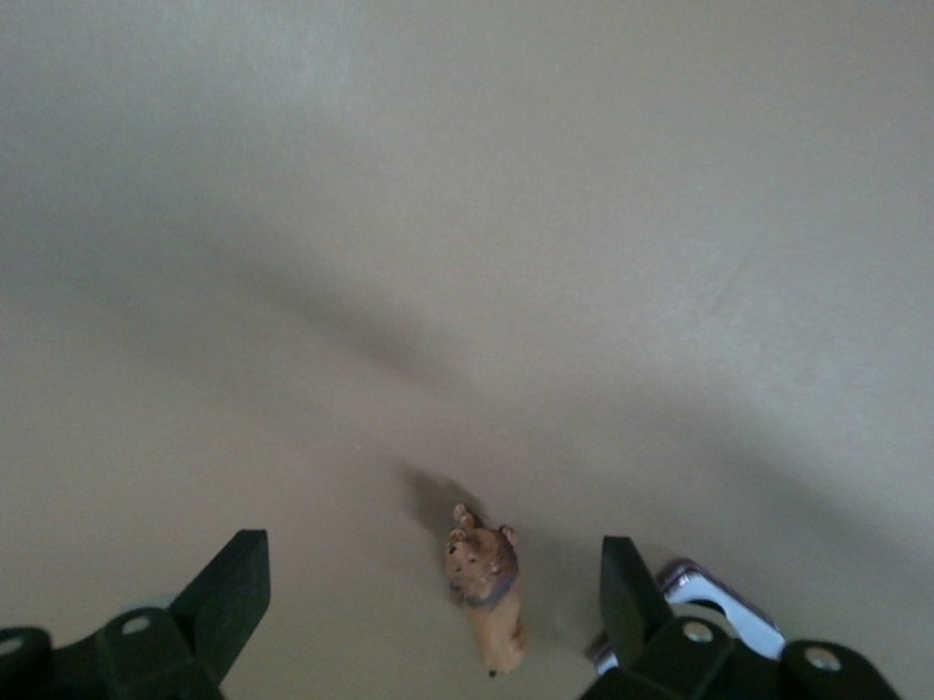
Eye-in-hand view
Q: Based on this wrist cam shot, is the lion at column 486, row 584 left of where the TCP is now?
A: no
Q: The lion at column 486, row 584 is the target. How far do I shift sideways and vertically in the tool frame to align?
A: 1.7 centimetres to the right, then 5.3 centimetres down
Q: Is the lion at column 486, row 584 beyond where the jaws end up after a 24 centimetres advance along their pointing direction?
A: no
